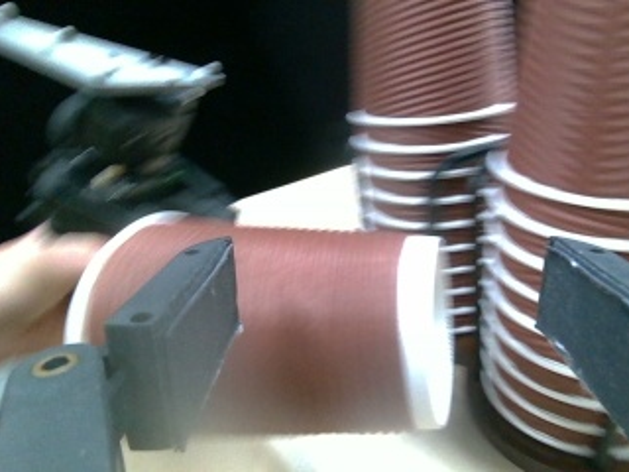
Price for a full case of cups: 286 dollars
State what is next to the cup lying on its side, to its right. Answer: Stacks of similar cups
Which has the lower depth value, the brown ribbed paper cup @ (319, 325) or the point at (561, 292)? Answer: point at (561, 292)
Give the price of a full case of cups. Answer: 286 dollars
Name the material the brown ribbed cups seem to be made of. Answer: Ribbed paper or cardboard
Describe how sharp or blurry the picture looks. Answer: The picture is soft overall, with noticeable blur on the objects at the left.
